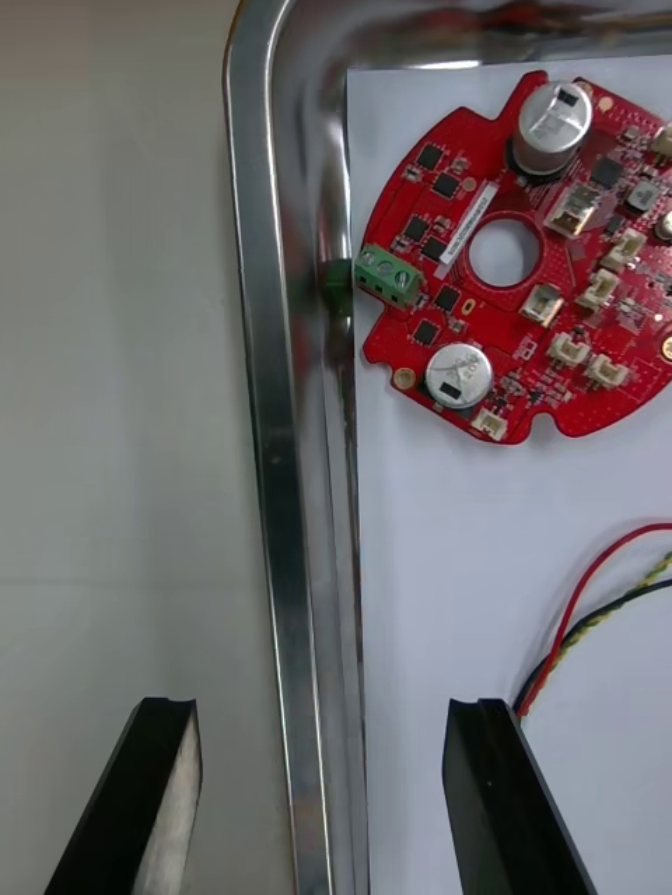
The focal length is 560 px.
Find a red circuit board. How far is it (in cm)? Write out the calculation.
Location: (637, 322)
Endpoints: (517, 86), (517, 442)
Apparent span = 442 - 86 = 356 px
Physical span ~ 9.3 cm
Depth = focal length * physical span / apparent span = 560 * 9.3 / 356 = 14.6 cm
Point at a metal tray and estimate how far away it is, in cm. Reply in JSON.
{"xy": [283, 79], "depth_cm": 12.7}
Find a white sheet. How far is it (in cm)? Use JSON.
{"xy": [462, 567], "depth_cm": 16.8}
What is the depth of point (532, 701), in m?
0.175
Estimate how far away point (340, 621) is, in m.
0.166
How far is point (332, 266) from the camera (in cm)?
15.0
